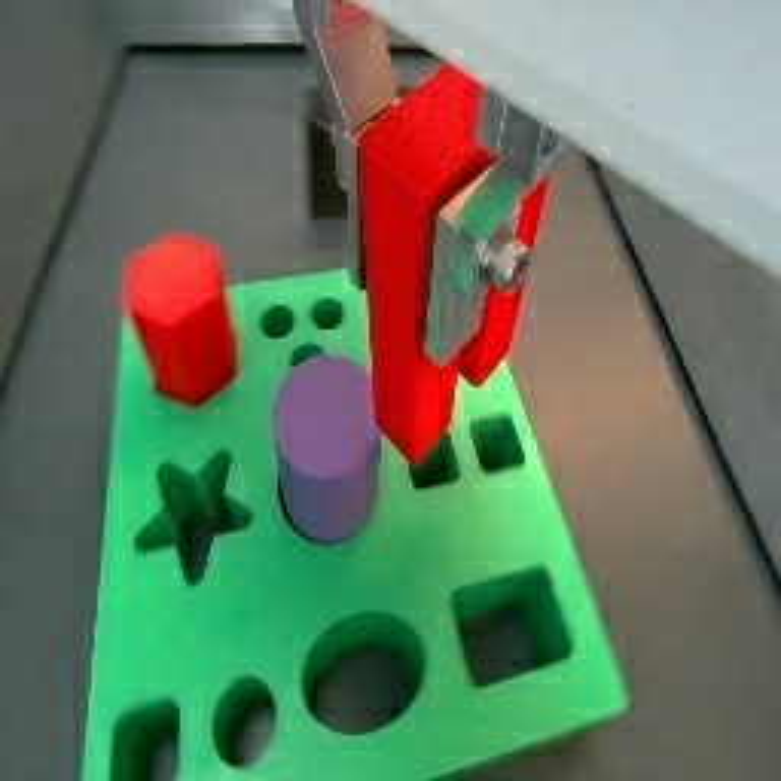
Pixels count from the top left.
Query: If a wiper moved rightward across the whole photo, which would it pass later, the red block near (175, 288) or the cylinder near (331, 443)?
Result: the cylinder
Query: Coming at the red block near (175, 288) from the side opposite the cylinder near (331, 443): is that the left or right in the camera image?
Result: left
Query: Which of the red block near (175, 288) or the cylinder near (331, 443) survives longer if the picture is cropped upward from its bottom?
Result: the red block
